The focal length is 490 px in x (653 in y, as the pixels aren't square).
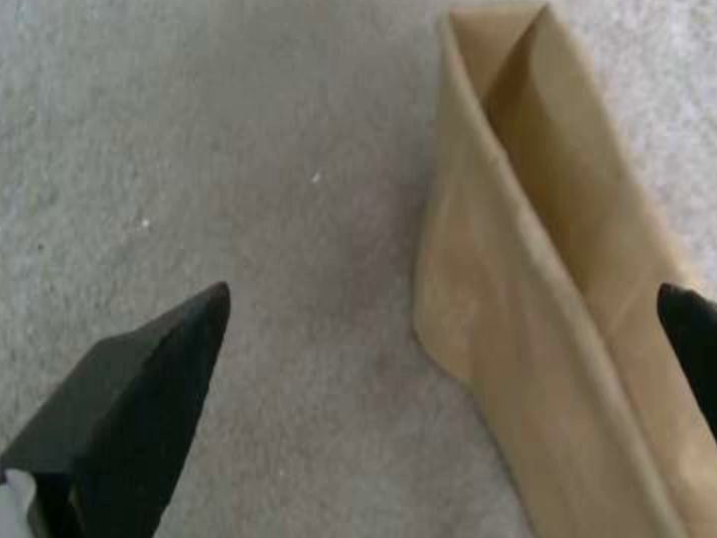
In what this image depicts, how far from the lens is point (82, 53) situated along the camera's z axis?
0.194 meters

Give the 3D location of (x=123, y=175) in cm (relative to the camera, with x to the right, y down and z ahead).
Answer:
(-8.5, -2.5, 18.9)

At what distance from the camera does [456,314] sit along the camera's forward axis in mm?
192

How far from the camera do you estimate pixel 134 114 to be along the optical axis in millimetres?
194

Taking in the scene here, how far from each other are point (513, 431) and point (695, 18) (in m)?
0.237

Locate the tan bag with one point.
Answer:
(563, 328)

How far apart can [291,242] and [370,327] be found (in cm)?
4.0

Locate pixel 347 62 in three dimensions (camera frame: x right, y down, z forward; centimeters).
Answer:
(-0.4, -6.7, 21.8)

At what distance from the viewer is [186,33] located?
8.06 inches

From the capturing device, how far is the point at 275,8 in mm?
216

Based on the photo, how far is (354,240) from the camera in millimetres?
203

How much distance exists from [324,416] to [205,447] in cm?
4.2

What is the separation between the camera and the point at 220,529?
17.3cm

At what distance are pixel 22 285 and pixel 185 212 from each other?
0.180ft

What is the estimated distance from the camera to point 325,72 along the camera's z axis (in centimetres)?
21.5

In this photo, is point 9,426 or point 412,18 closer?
point 9,426
